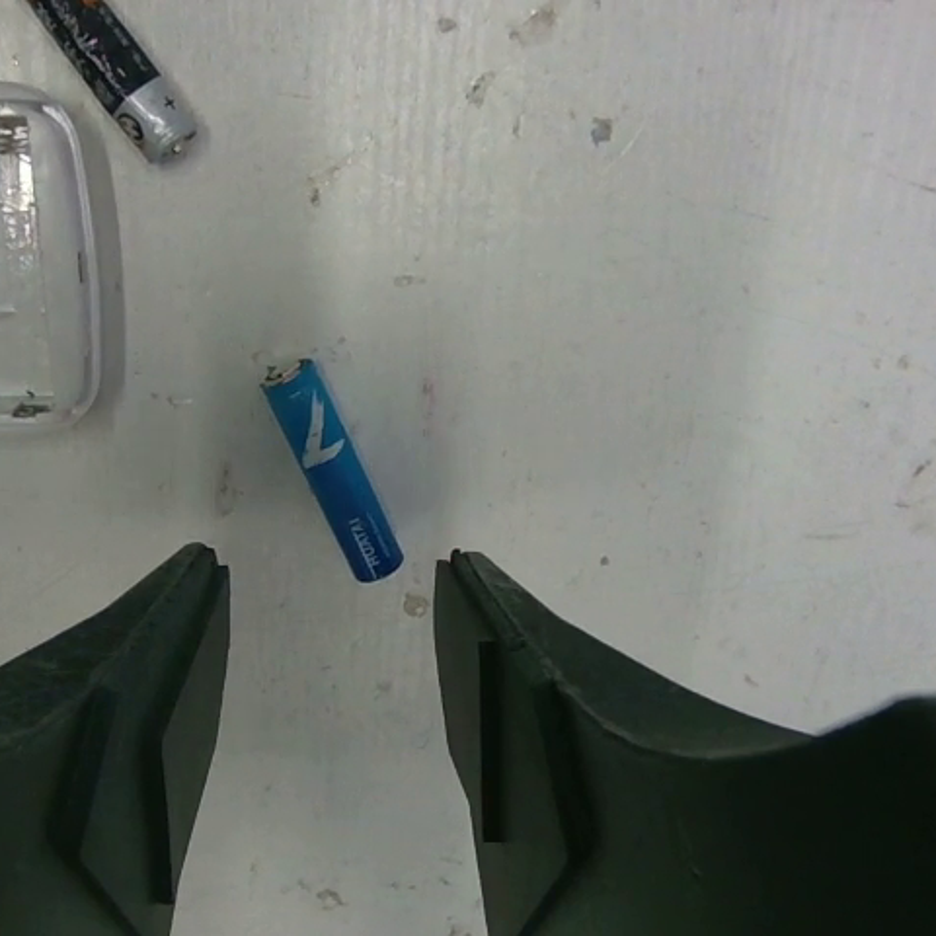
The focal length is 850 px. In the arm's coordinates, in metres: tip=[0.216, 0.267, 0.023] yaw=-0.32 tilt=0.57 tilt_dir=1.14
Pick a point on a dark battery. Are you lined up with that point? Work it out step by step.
Dark battery: at (131, 88)
Spot straight below the gripper: (325, 536)
Error right in the picture ≈ -0.030 m
Error up in the picture ≈ 0.078 m
Picture right, in the arm's axes = (cos(yaw), sin(yaw)) = (cos(-0.32), sin(-0.32)) = (0.949, -0.315)
Picture up, in the arm's axes = (-sin(yaw), cos(yaw)) = (0.315, 0.949)
Move = error right × picture right + error up × picture up = -0.030 × (0.949, -0.315) + 0.078 × (0.315, 0.949) = (-0.004, 0.083) m
Target = tip + move = (0.216, 0.267) + (-0.004, 0.083) = (0.212, 0.350) m
Length of the move = √((-0.004)² + 0.083²) = 0.083 m
Lined up (within 0.02 m)? 0.083 ≥ 0.02, so no
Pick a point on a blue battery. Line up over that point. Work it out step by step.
Blue battery: at (299, 394)
Spot straight below the gripper: (325, 536)
Error right in the picture ≈ -0.005 m
Error up in the picture ≈ 0.030 m
Picture right, in the arm's axes = (cos(yaw), sin(yaw)) = (cos(-0.32), sin(-0.32)) = (0.949, -0.315)
Picture up, in the arm's axes = (-sin(yaw), cos(yaw)) = (0.315, 0.949)
Move = error right × picture right + error up × picture up = -0.005 × (0.949, -0.315) + 0.030 × (0.315, 0.949) = (0.005, 0.030) m
Target = tip + move = (0.216, 0.267) + (0.005, 0.030) = (0.221, 0.297) m
Length of the move = √(0.005² + 0.030²) = 0.030 m
Lined up before moving (within 0.02 m)? 0.030 ≥ 0.02, so no
